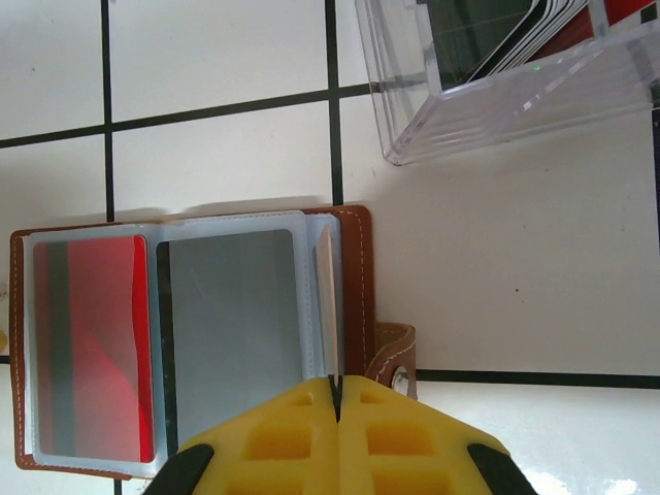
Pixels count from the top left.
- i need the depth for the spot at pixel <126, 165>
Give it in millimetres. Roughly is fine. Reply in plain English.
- I'd say 170 mm.
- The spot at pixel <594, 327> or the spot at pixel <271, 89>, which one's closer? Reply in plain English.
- The nearer one is the spot at pixel <594, 327>.
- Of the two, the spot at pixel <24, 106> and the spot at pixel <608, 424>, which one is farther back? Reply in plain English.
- the spot at pixel <24, 106>
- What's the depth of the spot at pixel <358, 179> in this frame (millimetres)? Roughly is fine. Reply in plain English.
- Maybe 144 mm.
